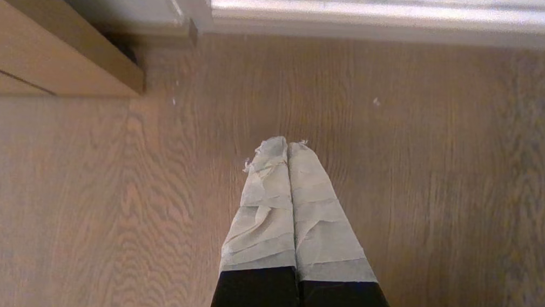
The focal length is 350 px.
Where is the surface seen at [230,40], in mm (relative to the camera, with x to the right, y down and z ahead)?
(-76, -203, 636)

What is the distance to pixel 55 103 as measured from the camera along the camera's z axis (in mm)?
615

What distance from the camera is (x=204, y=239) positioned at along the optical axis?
600 millimetres

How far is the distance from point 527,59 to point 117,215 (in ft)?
2.525

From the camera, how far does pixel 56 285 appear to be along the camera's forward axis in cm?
58.8

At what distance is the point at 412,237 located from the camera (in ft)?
2.005

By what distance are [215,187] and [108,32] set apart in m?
0.319

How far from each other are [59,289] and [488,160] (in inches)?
30.91

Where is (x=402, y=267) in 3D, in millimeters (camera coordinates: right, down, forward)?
(221, 195, 606)

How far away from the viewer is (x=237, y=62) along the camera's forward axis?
63.2cm

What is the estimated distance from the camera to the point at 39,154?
607mm

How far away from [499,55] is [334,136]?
0.323 meters

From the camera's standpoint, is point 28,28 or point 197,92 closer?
point 28,28

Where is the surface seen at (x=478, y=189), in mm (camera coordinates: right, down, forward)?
(353, 62, 621)

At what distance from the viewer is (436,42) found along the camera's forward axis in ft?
2.102

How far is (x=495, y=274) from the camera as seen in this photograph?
1.995 ft

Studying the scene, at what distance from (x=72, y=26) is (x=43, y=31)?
0.047 metres

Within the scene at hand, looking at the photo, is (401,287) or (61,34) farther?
(401,287)

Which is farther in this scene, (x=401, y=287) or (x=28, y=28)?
(x=401, y=287)

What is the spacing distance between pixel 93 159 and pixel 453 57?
662 millimetres

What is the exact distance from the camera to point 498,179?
0.623 m
